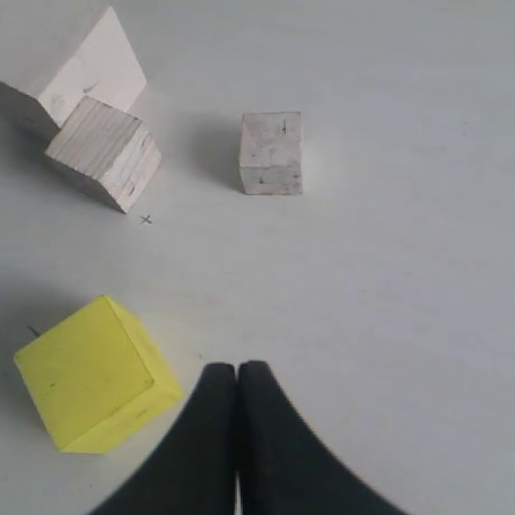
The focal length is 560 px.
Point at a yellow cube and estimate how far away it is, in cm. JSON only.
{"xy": [97, 377], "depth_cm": 29.5}
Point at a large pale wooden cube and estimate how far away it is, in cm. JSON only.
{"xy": [40, 53], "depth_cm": 35.1}
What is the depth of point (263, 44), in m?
0.427
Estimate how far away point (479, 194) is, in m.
0.356
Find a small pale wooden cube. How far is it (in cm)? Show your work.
Pixel: (270, 155)
Endpoints: (271, 113), (271, 194)
Size in the image = 194 − 113 = 81 px
Actual size ≈ 5.3 cm
Distance from the camera = focal length × actual size ÷ size in the image = 560 × 5.3 ÷ 81 = 36.6 cm
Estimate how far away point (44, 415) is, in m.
0.293
